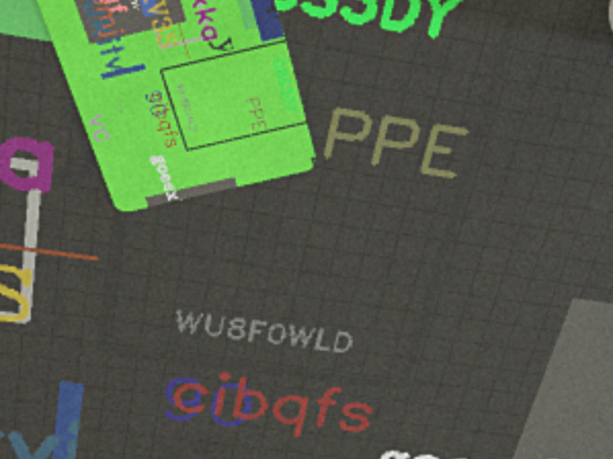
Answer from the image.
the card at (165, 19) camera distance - 225 mm
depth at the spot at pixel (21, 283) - 262 mm
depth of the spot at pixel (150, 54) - 229 mm
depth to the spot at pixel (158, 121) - 238 mm
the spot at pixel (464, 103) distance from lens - 240 mm
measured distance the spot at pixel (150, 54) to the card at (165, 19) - 10 mm
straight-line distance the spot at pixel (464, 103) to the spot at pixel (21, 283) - 128 mm
